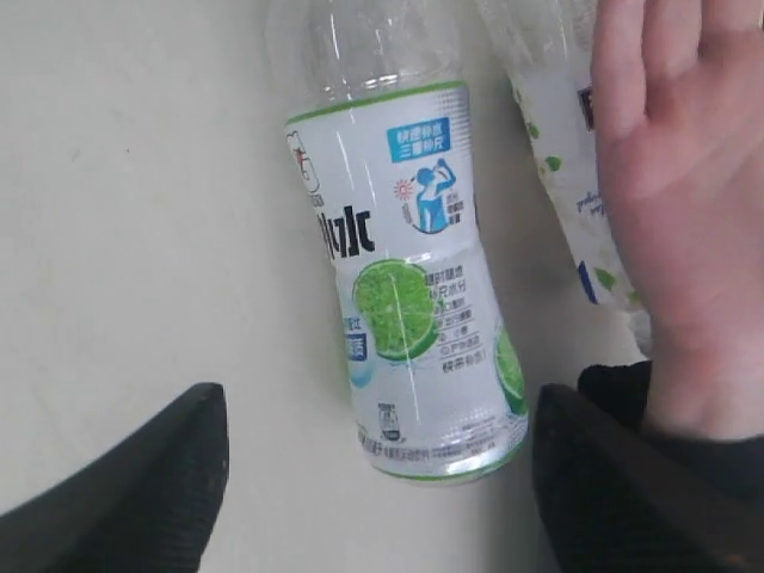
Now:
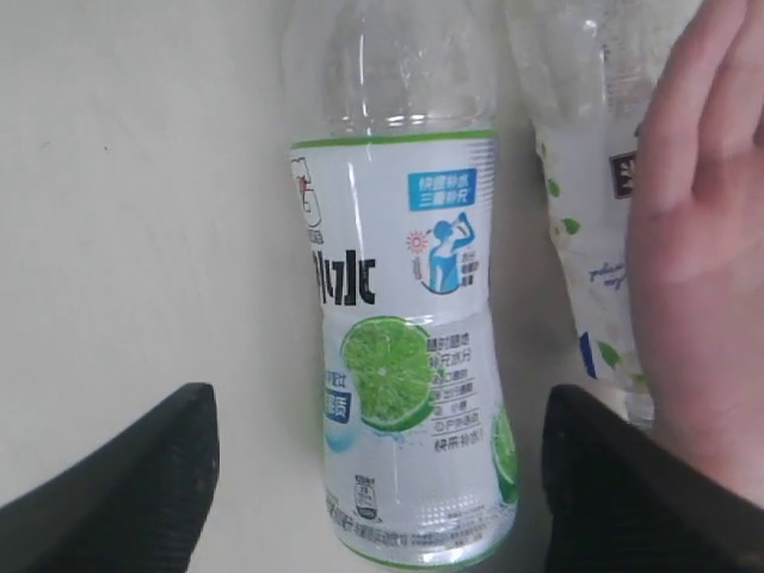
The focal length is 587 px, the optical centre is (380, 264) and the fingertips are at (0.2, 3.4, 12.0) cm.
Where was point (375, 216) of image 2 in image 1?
[364, 172]
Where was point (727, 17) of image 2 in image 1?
out of view
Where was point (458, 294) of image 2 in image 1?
[448, 232]
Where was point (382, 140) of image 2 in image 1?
[361, 103]
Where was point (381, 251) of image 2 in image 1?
[373, 202]
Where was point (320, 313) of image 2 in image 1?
[333, 273]
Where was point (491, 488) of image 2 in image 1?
[499, 402]
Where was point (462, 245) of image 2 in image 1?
[445, 187]
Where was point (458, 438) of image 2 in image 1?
[463, 359]
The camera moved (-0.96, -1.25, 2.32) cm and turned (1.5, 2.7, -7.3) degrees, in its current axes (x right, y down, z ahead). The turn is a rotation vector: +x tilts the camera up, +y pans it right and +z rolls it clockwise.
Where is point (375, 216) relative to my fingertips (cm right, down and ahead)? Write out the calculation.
In image 1: (364, 172)
Lens distortion: small
Corrected for the turn = (364, 172) rotated by (-1.5, -2.7, 7.3) degrees = (347, 184)
Shift in y = 184 - 216 = -32 px
Pixels from centre = 184 - 264 = -80 px
Depth = (focal length · move down - pixels from centre · move ahead) / shift = (587 · (-1.25) - (-80) · 2.32) / (-32) = (-733.75 - (-185.6)) / (-32) = -548.15 / (-32) = 17.1 cm
Right of the camera = (x - centre x) · depth / focal length = (375 - 380) · 17.1 / 587 = -0.1 cm
Down from the camera = (y - centre y) · depth / focal length = (216 - 264) · 17.1 / 587 = -1.4 cm
Offset = (right, down, depth) - fingertips = (-0.1, -1.4, 17.1) - (0.2, 3.4, 12.0) = (-0.3, -4.8, 5.1) cm
If I closed now, would that point be between the fingertips? no
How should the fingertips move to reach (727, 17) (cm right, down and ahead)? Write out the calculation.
In image 1: out of view, so can't triangulate
Depth ≈ 15.4 cm
Right of the camera = (x - centre x) · depth / focal length = (727 - 380) · 15.4 / 587 = 9.1 cm
Down from the camera = (y - centre y) · depth / focal length = (17 - 264) · 15.4 / 587 = -6.5 cm
Offset = (right, down, depth) - fingertips = (9.1, -6.5, 15.4) - (0.2, 3.4, 12.0) = (8.9, -9.9, 3.4) cm
If I closed now, would that point be between the fingertips? no
